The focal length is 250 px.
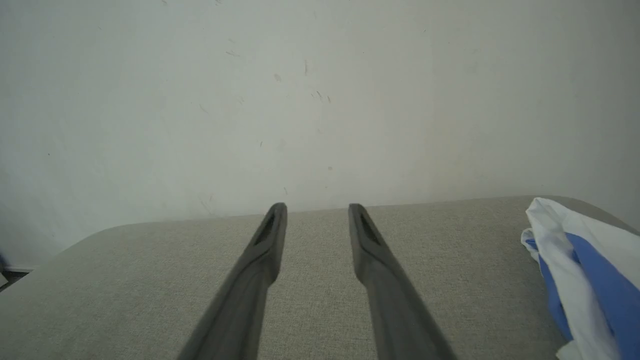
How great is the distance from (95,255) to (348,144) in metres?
0.536

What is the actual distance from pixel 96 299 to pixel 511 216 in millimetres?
582

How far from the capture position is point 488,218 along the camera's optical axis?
0.334 metres

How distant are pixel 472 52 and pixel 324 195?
40.7 centimetres

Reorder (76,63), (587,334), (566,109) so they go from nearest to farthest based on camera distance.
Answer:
(587,334) → (566,109) → (76,63)

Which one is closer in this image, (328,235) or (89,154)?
(328,235)

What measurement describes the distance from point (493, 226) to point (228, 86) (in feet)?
1.787

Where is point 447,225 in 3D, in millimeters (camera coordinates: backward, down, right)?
(-334, 63, 176)

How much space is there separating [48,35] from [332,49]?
28.01 inches

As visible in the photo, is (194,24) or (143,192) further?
(143,192)

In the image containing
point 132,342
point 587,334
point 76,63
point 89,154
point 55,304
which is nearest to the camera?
point 587,334

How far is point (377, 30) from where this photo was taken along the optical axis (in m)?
0.437

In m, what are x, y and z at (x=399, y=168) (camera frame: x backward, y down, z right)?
(-0.535, -0.023, 0.175)

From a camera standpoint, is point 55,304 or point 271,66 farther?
point 271,66

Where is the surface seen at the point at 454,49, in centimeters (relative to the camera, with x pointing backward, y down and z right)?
(-42.5, -22.8, 23.9)

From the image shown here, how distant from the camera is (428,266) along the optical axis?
0.272m

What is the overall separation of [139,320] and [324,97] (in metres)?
0.458

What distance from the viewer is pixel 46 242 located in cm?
96.2

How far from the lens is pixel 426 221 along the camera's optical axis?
350 mm

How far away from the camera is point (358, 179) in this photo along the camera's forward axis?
56.5 cm

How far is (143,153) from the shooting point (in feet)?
2.165

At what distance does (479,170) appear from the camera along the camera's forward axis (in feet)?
1.649

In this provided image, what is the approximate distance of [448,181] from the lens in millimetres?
525
